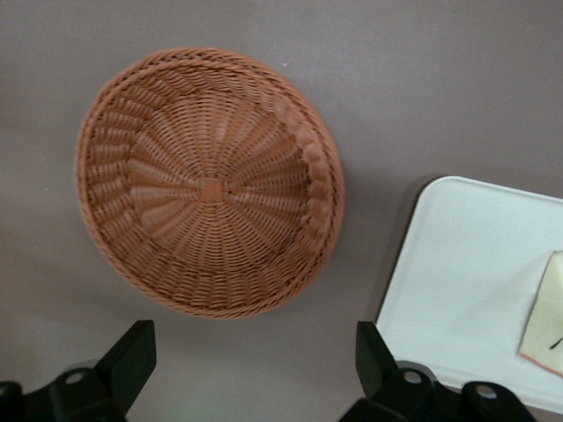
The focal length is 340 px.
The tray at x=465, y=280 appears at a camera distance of 407 millimetres.
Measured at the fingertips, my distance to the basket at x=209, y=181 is 261 millimetres.
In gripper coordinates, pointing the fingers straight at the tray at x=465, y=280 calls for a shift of 232 millimetres to the right and 66 millimetres down.
